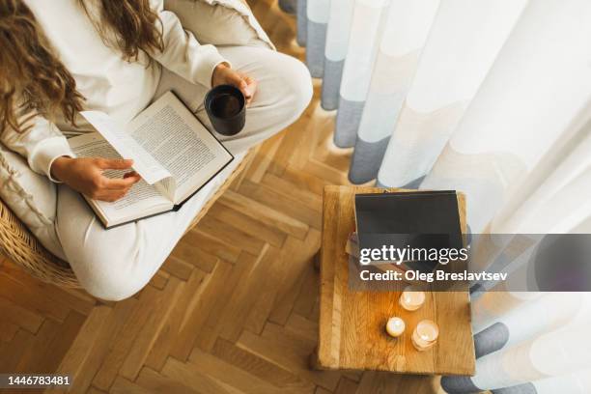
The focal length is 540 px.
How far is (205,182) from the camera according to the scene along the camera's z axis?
3.54 feet

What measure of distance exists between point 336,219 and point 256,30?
17.8 inches

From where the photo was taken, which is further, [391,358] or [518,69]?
[391,358]

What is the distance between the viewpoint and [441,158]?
1116mm

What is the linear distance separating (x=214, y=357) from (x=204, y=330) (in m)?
0.07

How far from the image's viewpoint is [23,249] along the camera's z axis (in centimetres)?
98

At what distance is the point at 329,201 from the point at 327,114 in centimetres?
59

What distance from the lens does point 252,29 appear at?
1164 mm

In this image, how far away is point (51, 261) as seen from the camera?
1.06 meters

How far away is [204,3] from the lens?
1.12 meters

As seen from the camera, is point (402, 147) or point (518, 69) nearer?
point (518, 69)

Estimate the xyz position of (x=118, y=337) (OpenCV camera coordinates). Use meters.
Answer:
(-0.44, 0.35, 1.35)

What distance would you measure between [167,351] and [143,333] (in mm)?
78

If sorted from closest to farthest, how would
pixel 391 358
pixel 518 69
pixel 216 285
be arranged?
pixel 518 69 → pixel 391 358 → pixel 216 285

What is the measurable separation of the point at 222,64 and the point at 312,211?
52 centimetres

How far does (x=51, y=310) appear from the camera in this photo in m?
1.38

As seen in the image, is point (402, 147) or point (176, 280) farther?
point (176, 280)

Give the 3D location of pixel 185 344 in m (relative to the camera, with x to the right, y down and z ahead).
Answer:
(-0.27, 0.37, 1.35)

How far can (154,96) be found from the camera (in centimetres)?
118

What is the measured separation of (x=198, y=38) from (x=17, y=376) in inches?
36.4

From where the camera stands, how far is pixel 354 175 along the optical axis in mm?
1445

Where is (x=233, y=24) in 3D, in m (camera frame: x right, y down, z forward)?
(-0.13, -0.36, 1.14)

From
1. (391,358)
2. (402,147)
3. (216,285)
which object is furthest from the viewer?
(216,285)
